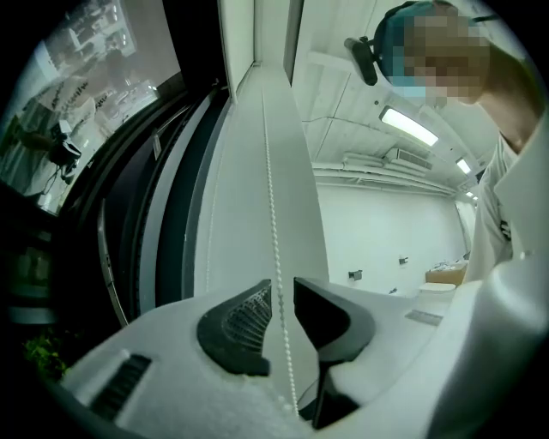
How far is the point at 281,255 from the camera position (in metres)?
0.207

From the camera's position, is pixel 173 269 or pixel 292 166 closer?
pixel 173 269

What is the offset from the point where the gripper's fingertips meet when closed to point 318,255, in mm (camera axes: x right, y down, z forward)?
(64, 10, 101)

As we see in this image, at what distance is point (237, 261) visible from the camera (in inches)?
8.01

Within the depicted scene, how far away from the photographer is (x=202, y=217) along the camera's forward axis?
219 mm

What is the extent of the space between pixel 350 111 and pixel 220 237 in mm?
1833

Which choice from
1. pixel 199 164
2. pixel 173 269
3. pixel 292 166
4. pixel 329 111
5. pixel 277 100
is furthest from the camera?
pixel 329 111

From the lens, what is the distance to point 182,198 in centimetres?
19.0

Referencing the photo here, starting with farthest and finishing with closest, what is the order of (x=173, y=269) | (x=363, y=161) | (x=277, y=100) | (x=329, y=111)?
(x=363, y=161)
(x=329, y=111)
(x=277, y=100)
(x=173, y=269)

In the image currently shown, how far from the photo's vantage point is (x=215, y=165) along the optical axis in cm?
25.7

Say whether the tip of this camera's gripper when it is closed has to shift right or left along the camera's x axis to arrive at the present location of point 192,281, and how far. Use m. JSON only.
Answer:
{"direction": "left", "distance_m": 0.142}

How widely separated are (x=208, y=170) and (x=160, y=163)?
0.308ft

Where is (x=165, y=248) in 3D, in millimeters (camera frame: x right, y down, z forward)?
(-172, 46, 161)

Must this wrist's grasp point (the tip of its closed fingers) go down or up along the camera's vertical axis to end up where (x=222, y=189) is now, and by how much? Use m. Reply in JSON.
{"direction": "up", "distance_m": 0.112}

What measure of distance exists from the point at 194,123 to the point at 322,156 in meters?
2.013

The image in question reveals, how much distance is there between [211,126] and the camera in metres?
0.250

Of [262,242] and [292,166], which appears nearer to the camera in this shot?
[262,242]

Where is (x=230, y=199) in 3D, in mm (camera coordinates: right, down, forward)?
(-88, -36, 236)

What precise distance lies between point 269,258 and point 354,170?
1.983 m

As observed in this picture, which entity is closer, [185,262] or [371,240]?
[185,262]

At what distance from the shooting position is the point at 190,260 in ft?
0.583

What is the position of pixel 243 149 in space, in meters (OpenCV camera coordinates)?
(-0.078, -0.159, 0.274)

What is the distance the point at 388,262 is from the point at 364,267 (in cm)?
46.7

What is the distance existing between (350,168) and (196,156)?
1.917 metres

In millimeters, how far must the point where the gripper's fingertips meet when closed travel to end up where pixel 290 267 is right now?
97

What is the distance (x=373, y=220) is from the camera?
6.050 ft

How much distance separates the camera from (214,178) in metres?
0.247
